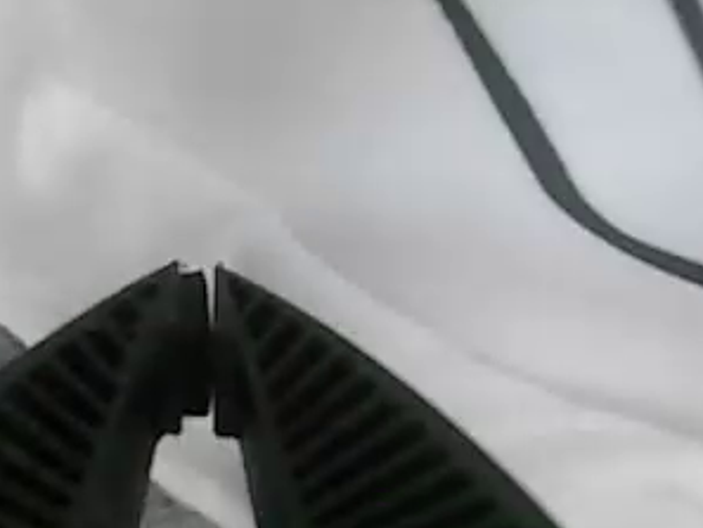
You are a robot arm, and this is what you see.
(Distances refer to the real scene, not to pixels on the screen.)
**Pixel [15, 432] from pixel [476, 491], distance?**
The estimated distance from pixel [476, 491] to pixel [15, 432] is 4.2 centimeters.

**What depth does the camera see pixel [292, 486] at?**
Seen from the camera, pixel [292, 486] lies at a depth of 9.8 centimeters.

**Report the depth value at pixel [486, 24].**
The estimated depth of pixel [486, 24] from the camera is 11.5 centimeters.

**What's the camera depth reading for pixel [476, 491]?**
From the lens, pixel [476, 491] is about 9.7 centimeters away.

**what depth is pixel [271, 420] at**
The distance between the camera and pixel [271, 420] comes out to 10.6 centimeters.

**Taking 20 centimeters as the threshold, is pixel [398, 500] beyond it from the camera? Return a boolean.**
false

**What's the range from the camera to pixel [15, 432]?**
Looking through the camera, pixel [15, 432] is about 10.0 centimeters away.

**So how far away from us is pixel [318, 425] in this picture?**
Relative to the camera, pixel [318, 425] sits at a depth of 10.5 centimeters.

